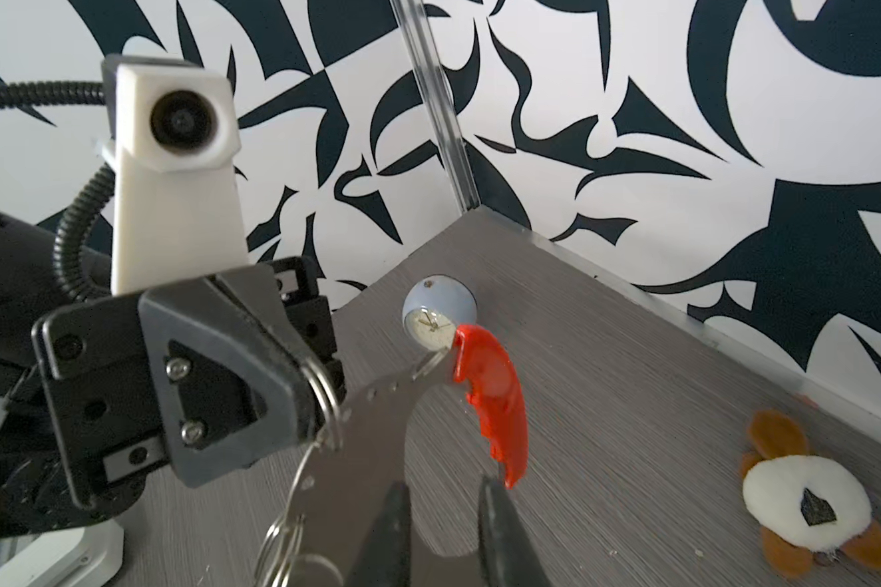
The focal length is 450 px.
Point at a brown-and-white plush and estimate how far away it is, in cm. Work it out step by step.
Location: (806, 498)
Edge pixels: (761, 525), (851, 474)
Apparent span = √((851 − 761)² + (525 − 474)²) = 103 px
Actual span ≈ 7.2 cm
Depth = focal length × actual span ÷ apparent span = 450 × 7.2 ÷ 103 = 31.5 cm
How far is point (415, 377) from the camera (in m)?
0.120
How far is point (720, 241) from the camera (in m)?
0.444
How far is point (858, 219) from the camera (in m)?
0.333
